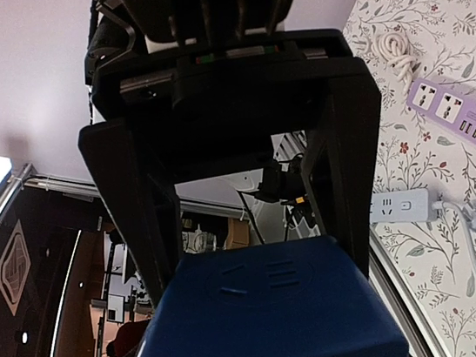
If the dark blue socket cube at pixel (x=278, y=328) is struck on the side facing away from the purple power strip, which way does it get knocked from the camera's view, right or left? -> right
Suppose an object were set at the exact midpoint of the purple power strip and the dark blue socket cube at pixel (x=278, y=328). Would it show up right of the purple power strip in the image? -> no
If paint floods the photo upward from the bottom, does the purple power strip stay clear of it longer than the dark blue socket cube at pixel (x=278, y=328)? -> yes
